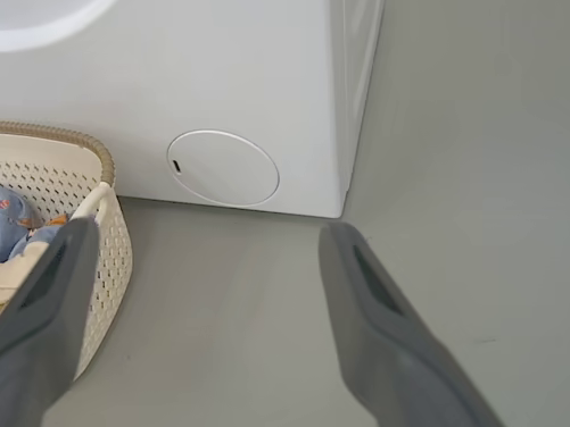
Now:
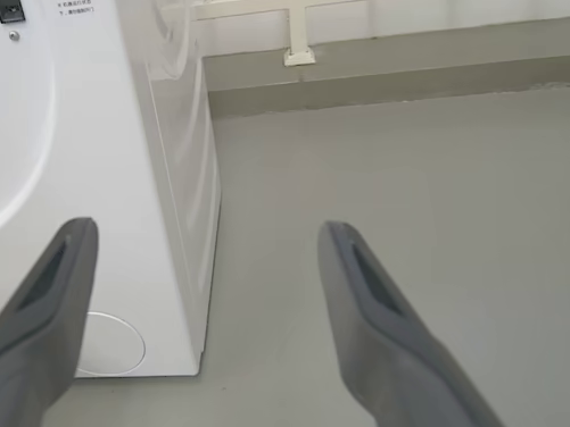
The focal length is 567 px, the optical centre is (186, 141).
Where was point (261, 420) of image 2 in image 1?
[419, 281]
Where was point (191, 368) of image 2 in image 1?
[334, 209]
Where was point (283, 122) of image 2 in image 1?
out of view
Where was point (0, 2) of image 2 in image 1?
out of view
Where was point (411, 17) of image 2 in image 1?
out of view
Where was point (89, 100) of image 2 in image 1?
out of view
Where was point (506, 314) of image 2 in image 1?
out of view
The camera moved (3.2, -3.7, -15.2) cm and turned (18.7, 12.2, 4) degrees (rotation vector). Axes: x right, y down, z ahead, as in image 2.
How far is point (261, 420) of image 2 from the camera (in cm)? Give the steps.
Match in image 1: (419, 281)
Lens distortion: small
Corrected for the turn = (419, 281) rotated by (-18.7, -12.2, -4) degrees = (325, 470)
Parallax in x = 325 - 261 = 64 px
Pixels from centre = 325 - 186 = 139 px
Depth = (focal length * move right - pixels from centre * move ahead) / parallax = (567 * 3.2 - 139 * (-15.2)) / 64 = (1814.4 - (-2112.8)) / 64 = 3927.2 / 64 = 61.4 cm
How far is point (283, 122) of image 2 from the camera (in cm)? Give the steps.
Match in image 1: out of view, so can't triangulate
Estimated depth ~ 124.3 cm
